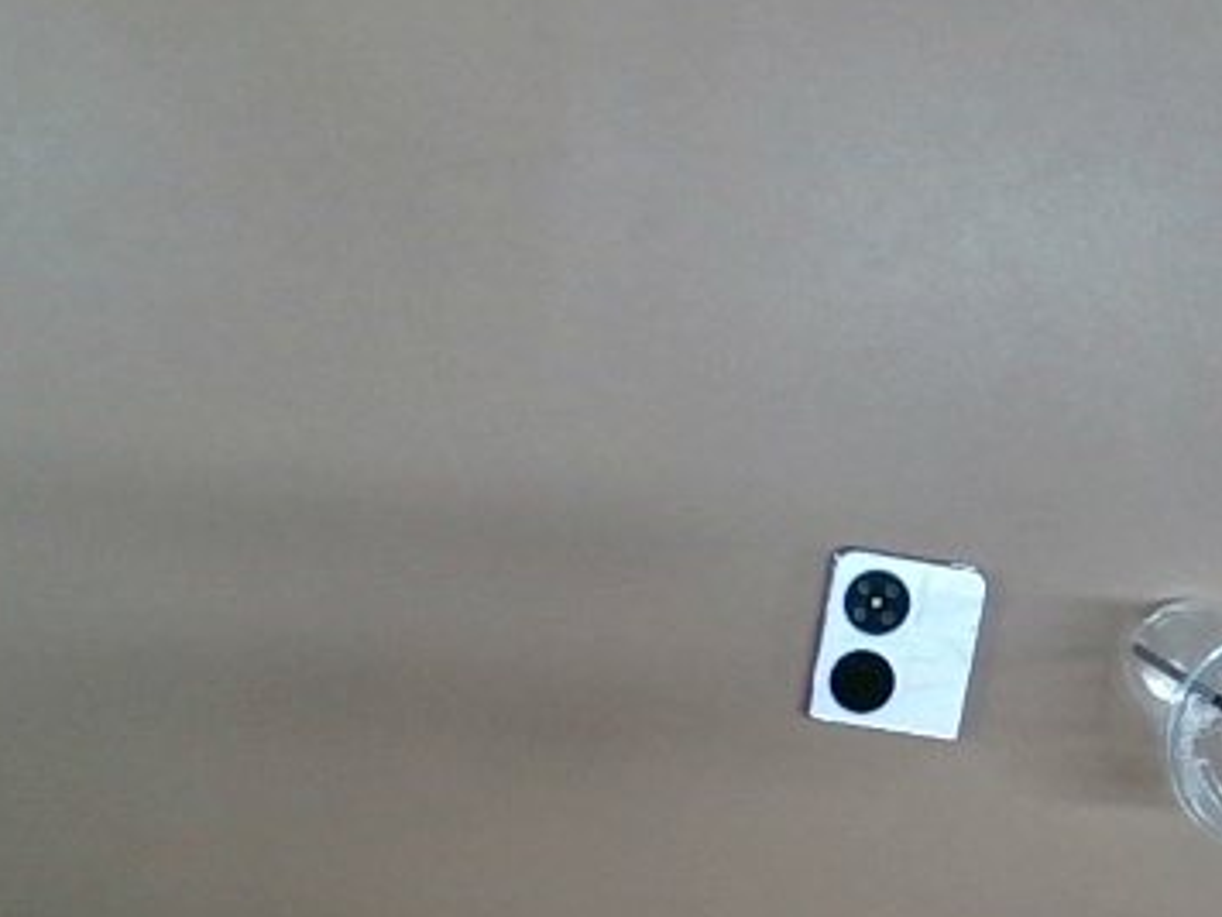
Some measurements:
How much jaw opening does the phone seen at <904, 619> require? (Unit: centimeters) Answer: Close to 7.3 cm.
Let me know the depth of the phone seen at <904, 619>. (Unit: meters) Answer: It's 0.642 m away.
